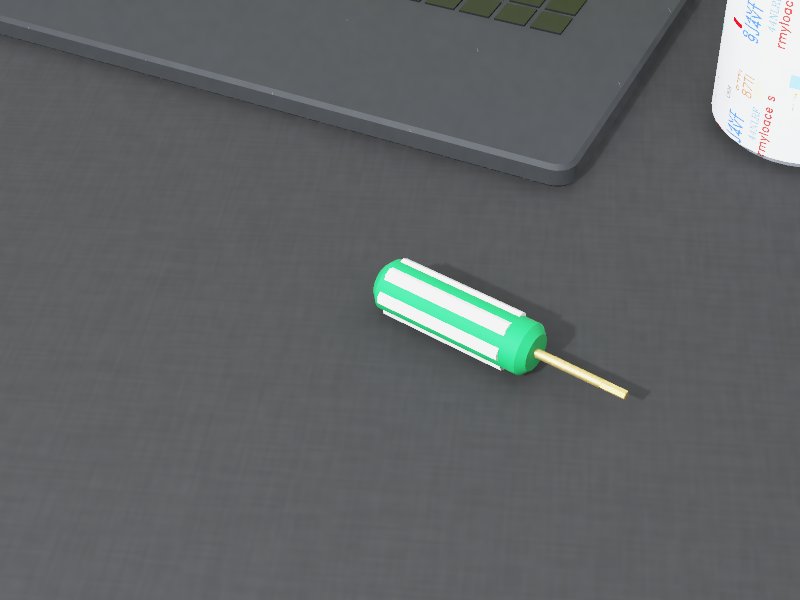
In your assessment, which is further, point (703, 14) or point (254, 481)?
point (703, 14)

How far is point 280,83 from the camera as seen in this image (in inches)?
24.22

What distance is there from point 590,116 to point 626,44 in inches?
2.48

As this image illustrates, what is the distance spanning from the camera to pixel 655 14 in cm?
64.9

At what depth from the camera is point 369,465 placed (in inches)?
18.09

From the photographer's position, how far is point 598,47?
62.9 centimetres

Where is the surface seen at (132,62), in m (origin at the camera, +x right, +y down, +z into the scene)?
(-0.130, -0.115, 0.643)

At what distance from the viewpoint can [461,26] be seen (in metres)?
0.647

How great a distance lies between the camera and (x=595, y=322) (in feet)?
1.668

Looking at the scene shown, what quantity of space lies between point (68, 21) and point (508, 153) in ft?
0.801

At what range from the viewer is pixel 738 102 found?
0.569m

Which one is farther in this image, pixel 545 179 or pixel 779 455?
pixel 545 179

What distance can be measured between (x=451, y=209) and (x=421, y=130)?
1.78 inches

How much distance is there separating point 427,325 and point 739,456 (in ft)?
0.398

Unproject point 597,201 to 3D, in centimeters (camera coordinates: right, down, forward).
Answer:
(8.4, -4.2, 56.3)

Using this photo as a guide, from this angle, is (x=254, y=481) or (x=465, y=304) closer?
(x=254, y=481)

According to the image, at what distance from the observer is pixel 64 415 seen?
18.95 inches
